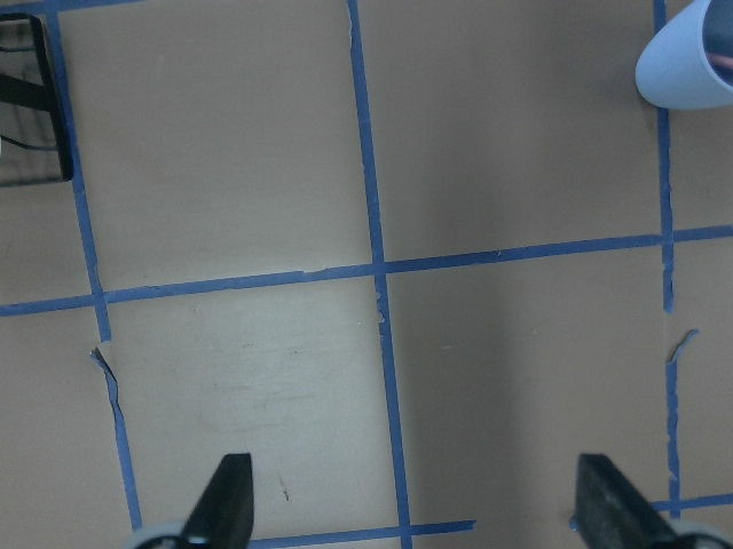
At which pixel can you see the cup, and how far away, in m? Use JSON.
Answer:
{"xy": [687, 69], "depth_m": 0.342}

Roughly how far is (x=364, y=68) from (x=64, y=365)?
35.8 centimetres

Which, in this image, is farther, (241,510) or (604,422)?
(604,422)

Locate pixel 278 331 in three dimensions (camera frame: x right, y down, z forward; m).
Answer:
(-0.077, 0.047, 0.453)

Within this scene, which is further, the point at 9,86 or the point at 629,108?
the point at 629,108

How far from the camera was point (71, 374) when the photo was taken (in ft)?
1.508

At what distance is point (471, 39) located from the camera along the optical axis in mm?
421

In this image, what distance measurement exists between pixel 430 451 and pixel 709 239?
0.967 ft

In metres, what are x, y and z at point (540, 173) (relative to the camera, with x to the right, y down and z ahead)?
(0.139, -0.085, 0.434)

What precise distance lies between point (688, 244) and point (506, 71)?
208 mm

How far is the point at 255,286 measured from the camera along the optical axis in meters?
0.448

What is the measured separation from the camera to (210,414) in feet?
1.519

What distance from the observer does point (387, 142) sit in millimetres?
432

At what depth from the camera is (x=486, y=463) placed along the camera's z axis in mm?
466

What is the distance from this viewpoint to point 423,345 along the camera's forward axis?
453mm

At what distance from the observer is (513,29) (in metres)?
0.420

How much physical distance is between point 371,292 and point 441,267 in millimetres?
62

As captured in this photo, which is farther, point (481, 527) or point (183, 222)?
point (481, 527)
